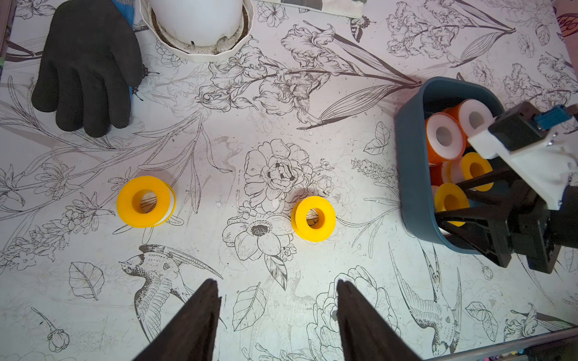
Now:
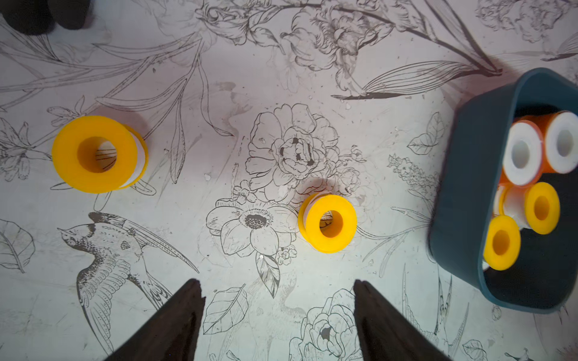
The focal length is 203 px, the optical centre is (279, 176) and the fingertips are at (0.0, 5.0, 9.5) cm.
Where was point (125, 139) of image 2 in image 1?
[161, 187]
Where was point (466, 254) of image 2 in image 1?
[425, 218]
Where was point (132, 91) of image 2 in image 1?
[161, 157]
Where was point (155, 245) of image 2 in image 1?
[188, 263]
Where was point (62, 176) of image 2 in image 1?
[123, 220]
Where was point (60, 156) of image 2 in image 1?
[121, 206]
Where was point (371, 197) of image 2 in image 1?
[345, 194]
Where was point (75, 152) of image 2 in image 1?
[130, 202]
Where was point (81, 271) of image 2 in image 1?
[136, 292]
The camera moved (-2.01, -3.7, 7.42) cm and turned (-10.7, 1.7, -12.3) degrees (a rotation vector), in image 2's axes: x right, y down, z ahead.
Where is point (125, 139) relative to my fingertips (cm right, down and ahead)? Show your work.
Same point in image 1: (161, 187)
Lens distortion: small
With the camera's turn undone = (161, 187) rotated by (10.7, -1.7, 12.3) degrees = (155, 122)
Parallax in x = 155 - 125 = 30 px
Pixels from centre = 155 - 279 = -124 px
Depth = (focal length * move right - pixels from centre * move ahead) / parallax = (203 * (-2.01) - (-124) * 7.42) / 30 = (-408.03 - (-920.08)) / 30 = 512.05 / 30 = 17.1 cm
Right of the camera: about -13.0 cm
Down from the camera: about -2.9 cm
Offset = (right, down, depth) - fingertips = (-13.0, -2.9, 17.1) - (0.0, 5.0, 9.5) = (-13.0, -7.9, 7.6) cm
Between the fingers? no
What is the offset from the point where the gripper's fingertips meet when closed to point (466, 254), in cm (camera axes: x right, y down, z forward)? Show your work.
Same point in image 1: (425, 218)
Lens distortion: small
With the camera's turn undone = (425, 218) rotated by (10.7, -1.7, 12.3) degrees = (404, 207)
Parallax in x = 404 - 466 = -62 px
Pixels from centre = 404 - 279 = 125 px
Depth = (focal length * move right - pixels from centre * move ahead) / parallax = (203 * (-2.01) - 125 * 7.42) / (-62) = (-408.03 - 927.5) / (-62) = -1335.53 / (-62) = 21.5 cm
Right of the camera: about 19.8 cm
Down from the camera: about 7.7 cm
Offset = (right, down, depth) - fingertips = (19.8, 7.7, 21.5) - (0.0, 5.0, 9.5) = (19.8, 2.7, 12.0) cm
Between the fingers? no
